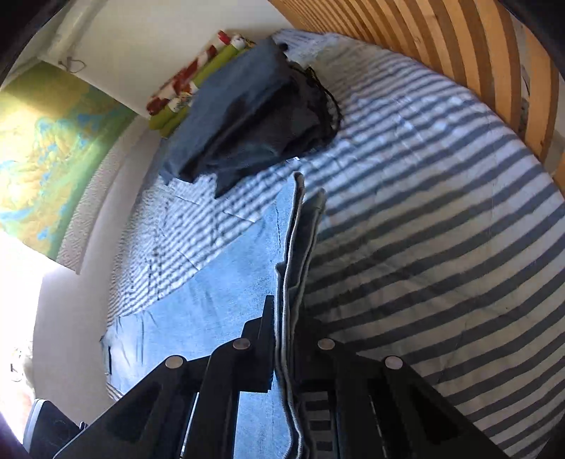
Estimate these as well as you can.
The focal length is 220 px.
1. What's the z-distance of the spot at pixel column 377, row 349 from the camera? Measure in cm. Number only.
12.8
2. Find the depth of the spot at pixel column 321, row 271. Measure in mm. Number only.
183
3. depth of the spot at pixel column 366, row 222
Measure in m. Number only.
0.171
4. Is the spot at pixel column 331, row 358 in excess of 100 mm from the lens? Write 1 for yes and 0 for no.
0
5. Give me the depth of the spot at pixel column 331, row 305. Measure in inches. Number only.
6.5
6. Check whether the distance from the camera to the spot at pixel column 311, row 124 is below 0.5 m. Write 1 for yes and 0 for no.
1
